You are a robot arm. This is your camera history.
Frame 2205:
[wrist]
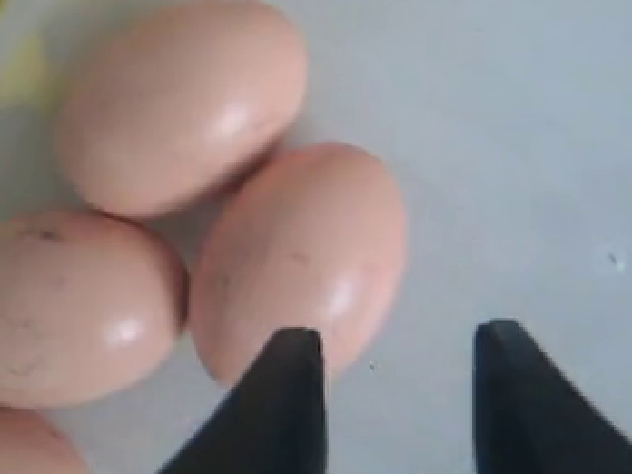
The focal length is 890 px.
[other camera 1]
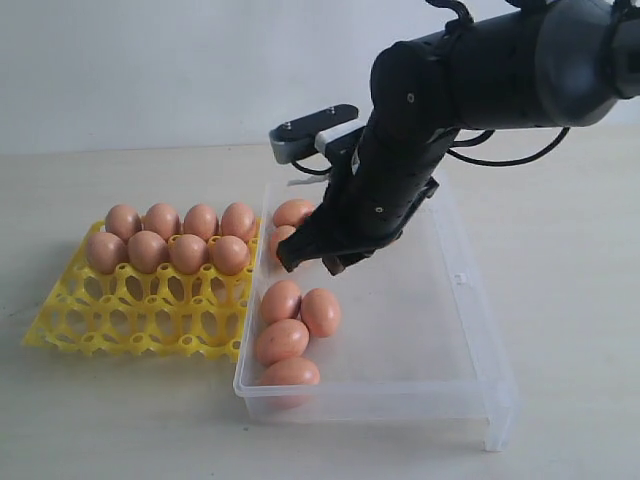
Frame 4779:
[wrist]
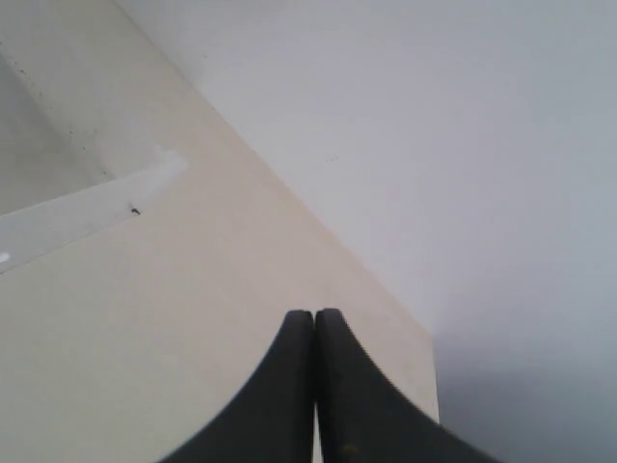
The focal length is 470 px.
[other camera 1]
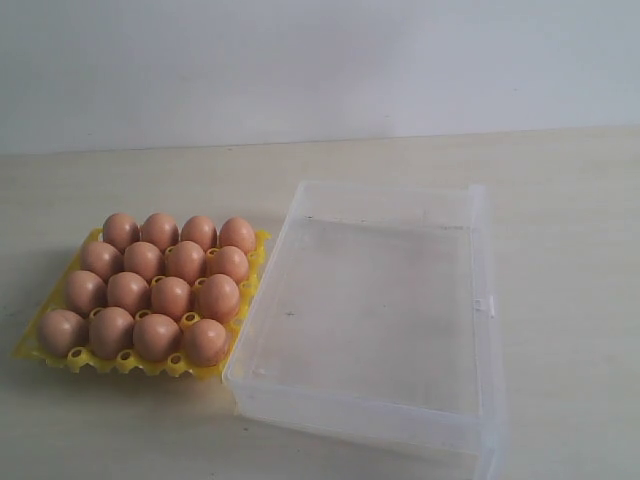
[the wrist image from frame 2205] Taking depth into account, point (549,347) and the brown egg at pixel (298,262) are 7.9 centimetres apart.
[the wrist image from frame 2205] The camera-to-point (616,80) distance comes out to 21.4 centimetres.
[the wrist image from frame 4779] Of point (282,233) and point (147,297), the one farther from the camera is point (282,233).
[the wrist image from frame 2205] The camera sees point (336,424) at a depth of 22.8 centimetres.
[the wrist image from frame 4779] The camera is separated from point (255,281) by 51.1 centimetres.
